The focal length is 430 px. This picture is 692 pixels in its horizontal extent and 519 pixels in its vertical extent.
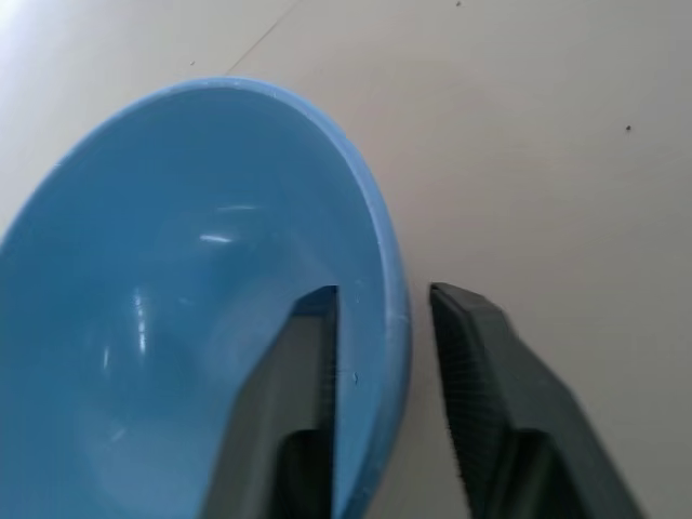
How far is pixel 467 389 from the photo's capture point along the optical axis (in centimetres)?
7.4

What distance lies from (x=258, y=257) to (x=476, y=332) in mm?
88

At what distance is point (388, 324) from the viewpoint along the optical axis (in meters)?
0.078

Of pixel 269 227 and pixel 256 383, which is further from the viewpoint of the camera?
pixel 269 227

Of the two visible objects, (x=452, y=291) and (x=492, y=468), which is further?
(x=452, y=291)

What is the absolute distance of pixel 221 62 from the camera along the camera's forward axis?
213 millimetres

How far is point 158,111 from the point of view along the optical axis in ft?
0.389

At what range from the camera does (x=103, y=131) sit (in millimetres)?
127

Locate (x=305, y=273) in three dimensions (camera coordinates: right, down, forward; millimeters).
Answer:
(-12, 3, 131)

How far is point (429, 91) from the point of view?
0.150 metres

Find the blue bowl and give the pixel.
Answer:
(184, 304)

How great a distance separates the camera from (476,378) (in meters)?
0.070

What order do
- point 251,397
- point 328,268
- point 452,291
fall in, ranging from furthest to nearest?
point 328,268 → point 452,291 → point 251,397

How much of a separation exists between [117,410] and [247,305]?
2.29 inches

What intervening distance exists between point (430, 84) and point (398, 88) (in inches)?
0.50

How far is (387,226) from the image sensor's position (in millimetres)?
83

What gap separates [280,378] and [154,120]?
0.092m

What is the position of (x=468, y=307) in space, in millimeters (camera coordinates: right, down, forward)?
(22, 8, 78)
